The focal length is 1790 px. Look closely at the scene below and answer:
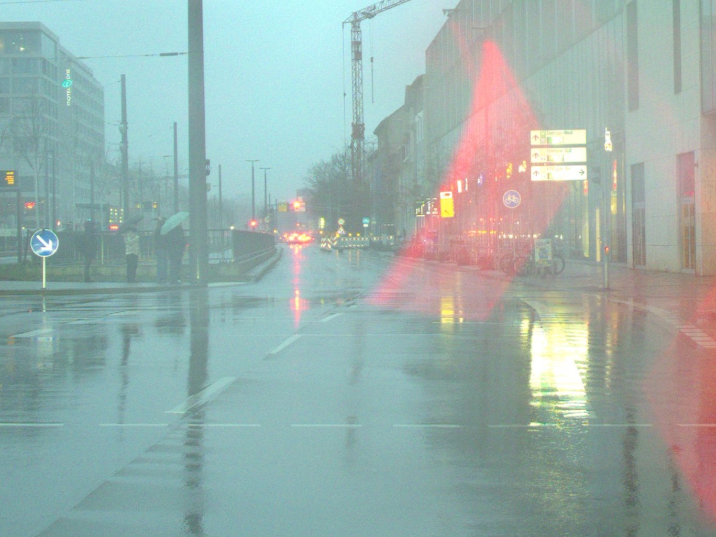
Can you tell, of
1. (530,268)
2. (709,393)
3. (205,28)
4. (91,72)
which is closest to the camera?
(91,72)

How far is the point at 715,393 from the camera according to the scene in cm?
5079

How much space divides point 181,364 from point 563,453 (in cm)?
1994

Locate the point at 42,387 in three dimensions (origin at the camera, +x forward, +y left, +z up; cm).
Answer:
(3954, 691, -259)

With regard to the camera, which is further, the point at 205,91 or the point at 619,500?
the point at 619,500

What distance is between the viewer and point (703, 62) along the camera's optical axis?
52.2m

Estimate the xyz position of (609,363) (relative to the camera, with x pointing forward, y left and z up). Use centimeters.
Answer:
(5667, -797, -300)

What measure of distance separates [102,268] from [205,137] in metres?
4.78

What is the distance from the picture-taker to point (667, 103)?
56044 millimetres

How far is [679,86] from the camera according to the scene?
182 feet

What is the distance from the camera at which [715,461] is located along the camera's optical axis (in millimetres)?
50949

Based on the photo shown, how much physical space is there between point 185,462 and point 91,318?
94.3ft

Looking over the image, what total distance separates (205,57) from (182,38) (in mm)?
6087

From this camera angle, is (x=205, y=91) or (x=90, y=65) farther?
(x=205, y=91)

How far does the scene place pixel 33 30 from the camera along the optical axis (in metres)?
39.1

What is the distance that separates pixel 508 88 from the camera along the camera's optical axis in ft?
186

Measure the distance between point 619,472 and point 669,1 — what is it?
14.9m

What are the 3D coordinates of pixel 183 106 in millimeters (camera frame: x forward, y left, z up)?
(39919, 3883, 3566)

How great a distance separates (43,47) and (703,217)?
21855 mm

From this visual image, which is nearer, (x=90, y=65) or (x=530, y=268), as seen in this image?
(x=90, y=65)

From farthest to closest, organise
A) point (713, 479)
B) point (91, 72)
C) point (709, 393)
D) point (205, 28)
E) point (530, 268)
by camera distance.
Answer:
1. point (530, 268)
2. point (713, 479)
3. point (709, 393)
4. point (205, 28)
5. point (91, 72)

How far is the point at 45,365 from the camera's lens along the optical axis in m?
39.6

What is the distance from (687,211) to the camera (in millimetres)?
54493
